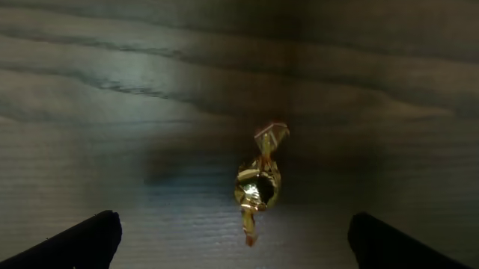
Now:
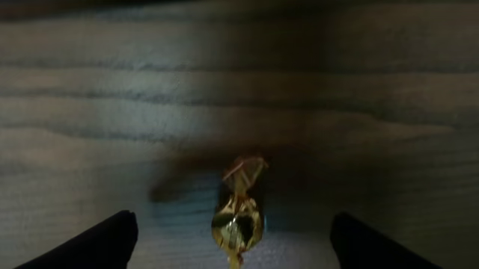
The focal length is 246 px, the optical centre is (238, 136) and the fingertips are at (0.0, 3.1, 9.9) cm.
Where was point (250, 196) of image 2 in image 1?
[272, 159]
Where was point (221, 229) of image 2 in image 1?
[243, 187]
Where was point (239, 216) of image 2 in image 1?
[264, 175]
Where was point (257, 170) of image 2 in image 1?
[281, 135]
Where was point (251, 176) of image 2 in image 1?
[277, 139]
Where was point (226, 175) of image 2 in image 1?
[256, 134]
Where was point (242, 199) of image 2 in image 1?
[266, 160]
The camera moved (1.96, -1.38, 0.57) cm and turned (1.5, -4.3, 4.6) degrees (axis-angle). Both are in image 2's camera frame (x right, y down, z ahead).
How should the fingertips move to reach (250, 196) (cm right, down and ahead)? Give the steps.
In image 1: (272, 159)
Lens distortion: small
With the camera's turn undone = (272, 159) rotated by (-1.5, 4.3, -4.6) degrees = (293, 162)
Shift in x = 293 − 250 = 43 px
Pixels from centre = 293 − 238 = 55 px
Depth = (focal length × move right − pixels from centre × move ahead) ÷ shift = (246 × 1.96 − 55 × 0.57) ÷ 43 = (482.16 − 31.35) ÷ 43 = 450.81 ÷ 43 = 10.5 cm
Right of the camera = (x − centre x) × depth ÷ focal length = (250 − 238) × 10.5 ÷ 246 = 0.5 cm
Down from the camera = (y − centre y) × depth ÷ focal length = (196 − 136) × 10.5 ÷ 246 = 2.6 cm
Offset = (right, down, depth) − fingertips = (0.5, 2.6, 10.5) − (0.0, 3.1, 9.9) = (0.5, -0.5, 0.6) cm
If I closed now, would that point be between the fingertips? maybe
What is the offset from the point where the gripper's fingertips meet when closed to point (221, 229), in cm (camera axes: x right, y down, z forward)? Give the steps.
In image 1: (243, 187)
Lens distortion: small
With the camera's turn undone = (243, 187) rotated by (-1.5, 4.3, -4.6) degrees = (266, 193)
Shift in x = 266 − 221 = 45 px
Pixels from centre = 266 − 238 = 28 px
Depth = (focal length × move right − pixels from centre × move ahead) ÷ shift = (246 × 1.96 − 28 × 0.57) ÷ 45 = (482.16 − 15.96) ÷ 45 = 466.2 ÷ 45 = 10.4 cm
Right of the camera = (x − centre x) × depth ÷ focal length = (221 − 238) × 10.4 ÷ 246 = -0.7 cm
Down from the camera = (y − centre y) × depth ÷ focal length = (229 − 136) × 10.4 ÷ 246 = 3.9 cm
Offset = (right, down, depth) − fingertips = (-0.7, 3.9, 10.4) − (0.0, 3.1, 9.9) = (-0.7, 0.8, 0.5) cm
If I closed now, would that point be between the fingertips? maybe
